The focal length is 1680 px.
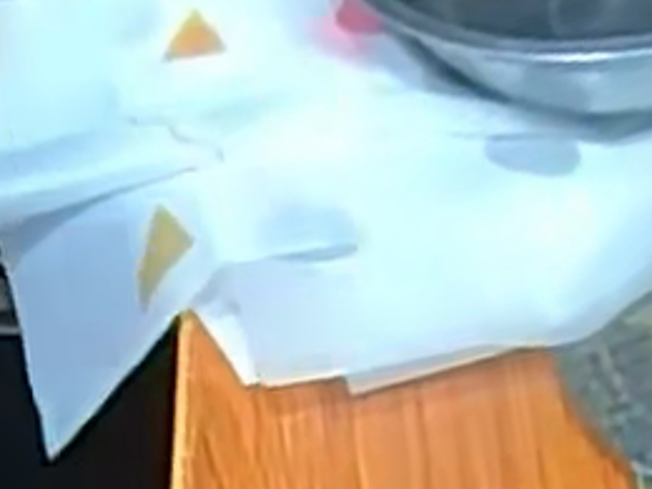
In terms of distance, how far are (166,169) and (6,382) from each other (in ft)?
1.296

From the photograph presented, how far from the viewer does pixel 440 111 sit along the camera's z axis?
0.566m

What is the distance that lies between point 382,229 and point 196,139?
7.6 centimetres

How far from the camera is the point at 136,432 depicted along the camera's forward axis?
36.51 inches

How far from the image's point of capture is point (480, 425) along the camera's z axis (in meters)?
0.485

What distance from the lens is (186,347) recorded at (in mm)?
514

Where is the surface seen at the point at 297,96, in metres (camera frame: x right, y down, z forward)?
(-0.009, -0.049, 0.565)

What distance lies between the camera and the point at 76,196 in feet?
1.816

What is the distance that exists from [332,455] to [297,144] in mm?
110

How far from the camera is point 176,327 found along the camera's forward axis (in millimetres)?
514

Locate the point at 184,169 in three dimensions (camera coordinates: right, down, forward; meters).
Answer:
(-0.044, -0.024, 0.549)

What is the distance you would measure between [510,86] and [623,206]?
0.058 meters

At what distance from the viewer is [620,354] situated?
18.69 inches

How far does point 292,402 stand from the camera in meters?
0.491

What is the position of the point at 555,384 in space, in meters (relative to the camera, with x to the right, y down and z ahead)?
(0.066, 0.041, 0.482)

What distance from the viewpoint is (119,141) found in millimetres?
555
